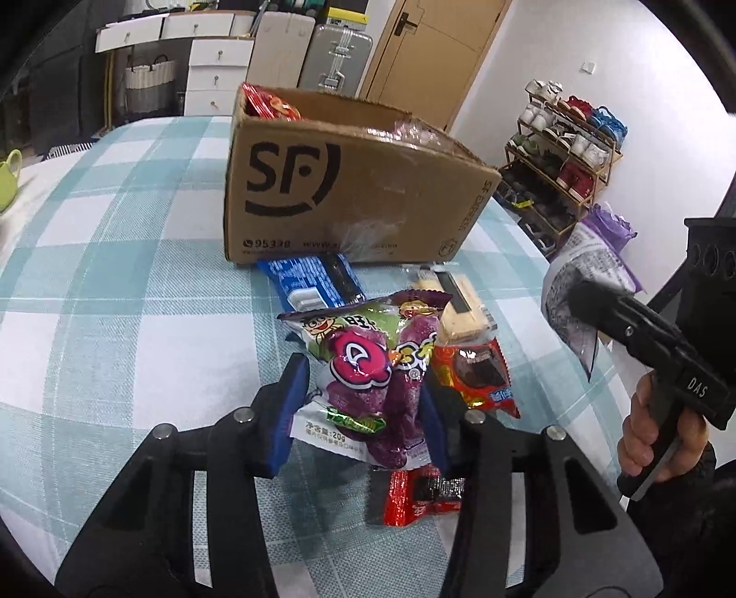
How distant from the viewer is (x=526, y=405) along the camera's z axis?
21.8 cm

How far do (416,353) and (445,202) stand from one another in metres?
0.17

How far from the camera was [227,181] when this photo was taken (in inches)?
6.55

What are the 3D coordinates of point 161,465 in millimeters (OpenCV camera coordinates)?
(-53, 47, 51)

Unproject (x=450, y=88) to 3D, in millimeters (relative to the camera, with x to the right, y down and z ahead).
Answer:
(896, -1974, 2174)

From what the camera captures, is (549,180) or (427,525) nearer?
(427,525)

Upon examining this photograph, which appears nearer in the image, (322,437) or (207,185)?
(322,437)

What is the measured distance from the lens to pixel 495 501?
0.04 m

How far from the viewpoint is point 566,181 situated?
141.8 centimetres

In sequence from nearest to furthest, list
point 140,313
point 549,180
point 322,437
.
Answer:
point 322,437 → point 140,313 → point 549,180

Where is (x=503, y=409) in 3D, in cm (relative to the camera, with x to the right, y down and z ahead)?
(11.0, 9.2, 18.2)

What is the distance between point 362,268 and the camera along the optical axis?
10.60 inches

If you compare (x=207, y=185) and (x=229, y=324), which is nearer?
(x=229, y=324)

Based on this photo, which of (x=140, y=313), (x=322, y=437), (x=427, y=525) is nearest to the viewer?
(x=322, y=437)

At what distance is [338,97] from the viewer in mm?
291

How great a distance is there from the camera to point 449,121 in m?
2.49

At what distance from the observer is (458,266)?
1.056 ft

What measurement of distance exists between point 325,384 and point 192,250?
19.3cm

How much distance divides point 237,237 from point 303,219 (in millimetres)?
53

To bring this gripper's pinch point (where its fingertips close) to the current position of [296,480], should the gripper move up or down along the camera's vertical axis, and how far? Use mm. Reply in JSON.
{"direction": "down", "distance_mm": 79}

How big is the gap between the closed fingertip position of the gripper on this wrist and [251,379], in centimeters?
8.6

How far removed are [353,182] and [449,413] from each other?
16.7cm

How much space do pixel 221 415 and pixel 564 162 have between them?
216.7 cm

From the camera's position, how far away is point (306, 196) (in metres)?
0.19

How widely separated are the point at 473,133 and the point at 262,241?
2.90 meters

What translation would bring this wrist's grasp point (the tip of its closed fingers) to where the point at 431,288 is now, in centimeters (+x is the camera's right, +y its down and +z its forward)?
(6.7, -3.5, 12.6)

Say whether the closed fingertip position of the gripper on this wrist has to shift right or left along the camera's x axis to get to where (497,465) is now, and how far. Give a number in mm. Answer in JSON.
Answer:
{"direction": "right", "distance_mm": 34}
